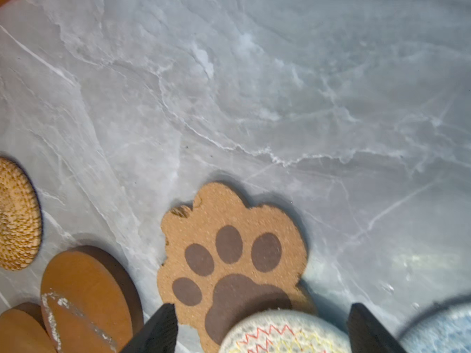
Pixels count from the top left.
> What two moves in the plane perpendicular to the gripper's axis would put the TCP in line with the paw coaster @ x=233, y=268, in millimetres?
left 21 mm; down 33 mm
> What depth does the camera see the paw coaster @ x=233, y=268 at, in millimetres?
about 159 mm
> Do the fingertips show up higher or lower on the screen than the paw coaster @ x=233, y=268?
lower
